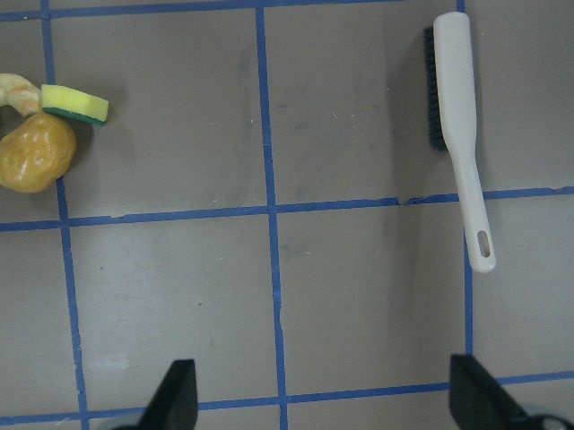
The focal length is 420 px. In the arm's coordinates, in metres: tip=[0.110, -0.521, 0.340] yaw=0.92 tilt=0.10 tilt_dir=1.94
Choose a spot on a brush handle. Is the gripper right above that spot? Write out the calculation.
Brush handle: at (477, 228)
Going straight down, the gripper lands at: (287, 258)
Error right in the picture ≈ 0.191 m
Error up in the picture ≈ 0.035 m
Picture right, in the arm's axes = (cos(yaw), sin(yaw)) = (cos(0.92), sin(0.92)) = (0.606, 0.796)
Picture up, in the arm's axes = (-sin(yaw), cos(yaw)) = (-0.796, 0.606)
Move = error right · picture right + error up · picture up = 0.191 · (0.606, 0.796) + 0.035 · (-0.796, 0.606) = (0.088, 0.173) m
Target = tip + move = (0.110, -0.521) + (0.088, 0.173) = (0.198, -0.348) m
Length of the move = √(0.088² + 0.173²) = 0.194 m
Lined up (within 0.02 m)? 0.194 ≥ 0.02, so no
